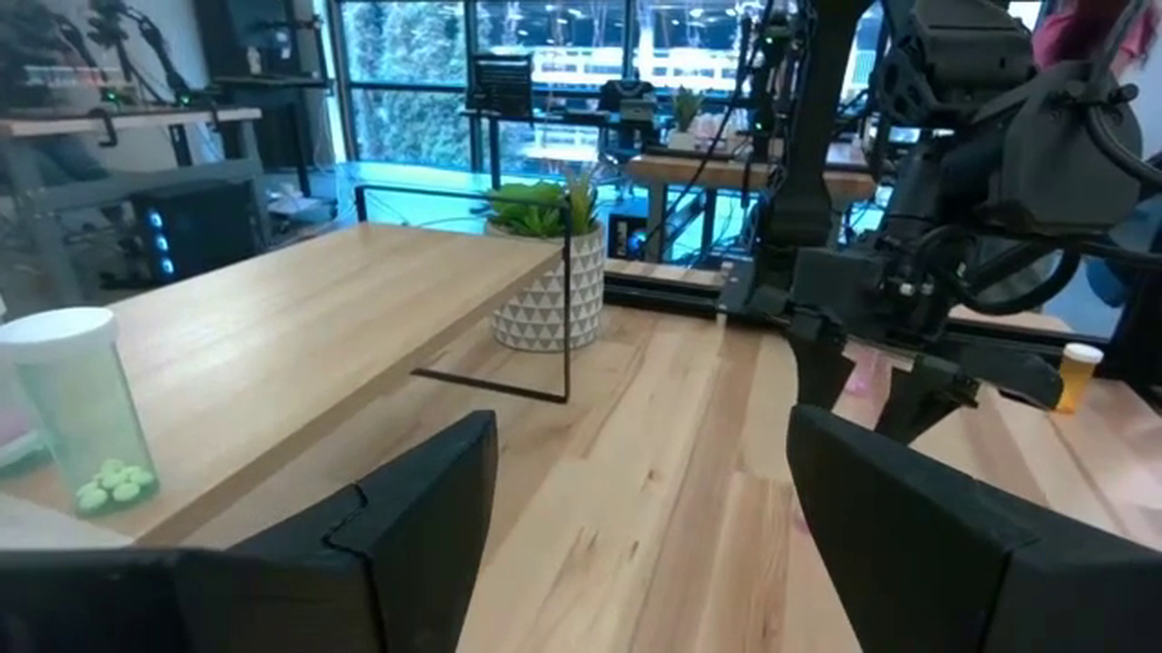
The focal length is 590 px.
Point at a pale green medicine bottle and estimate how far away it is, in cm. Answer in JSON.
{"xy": [59, 343], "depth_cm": 16.4}
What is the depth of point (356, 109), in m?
4.635
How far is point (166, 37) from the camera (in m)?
3.294
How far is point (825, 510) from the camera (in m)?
0.092
